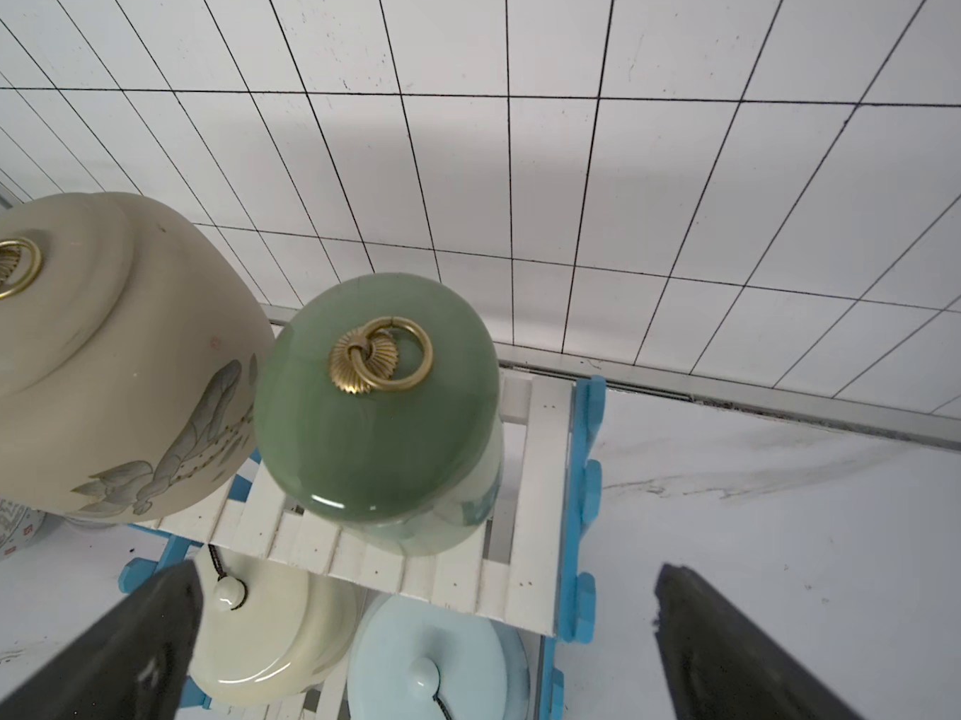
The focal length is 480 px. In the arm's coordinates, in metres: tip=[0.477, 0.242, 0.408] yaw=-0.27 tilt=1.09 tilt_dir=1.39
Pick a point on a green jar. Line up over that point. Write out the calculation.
Green jar: at (381, 378)
Going straight down, the gripper lands at: (490, 658)
Error right in the image ≈ -0.016 m
Error up in the image ≈ 0.054 m
Image right, in the arm's axes = (cos(yaw), sin(yaw)) = (cos(-0.27), sin(-0.27)) = (0.964, -0.267)
Image up, in the arm's axes = (-sin(yaw), cos(yaw)) = (0.267, 0.964)
Move = error right × image right + error up × image up = -0.016 × (0.964, -0.267) + 0.054 × (0.267, 0.964) = (-0.001, 0.056) m
Goal = tip + move = (0.477, 0.242) + (-0.001, 0.056) = (0.476, 0.298) m
Distance to move = √((-0.001)² + 0.056²) = 0.056 m
Already lined up (within 0.02 m)? 0.056 ≥ 0.02, so no
